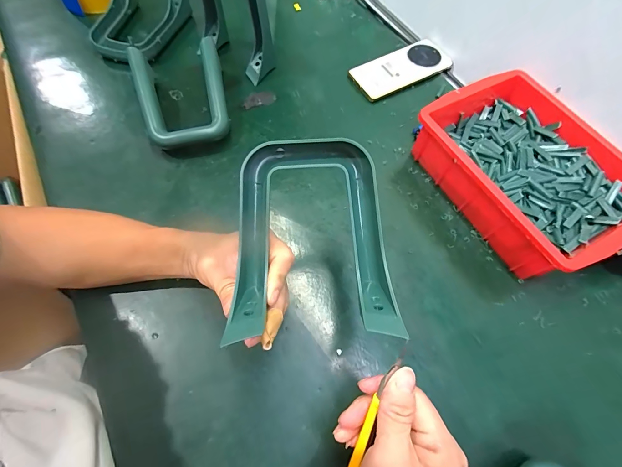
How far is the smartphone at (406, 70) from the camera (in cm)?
50.1
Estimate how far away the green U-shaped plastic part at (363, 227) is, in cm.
24.9
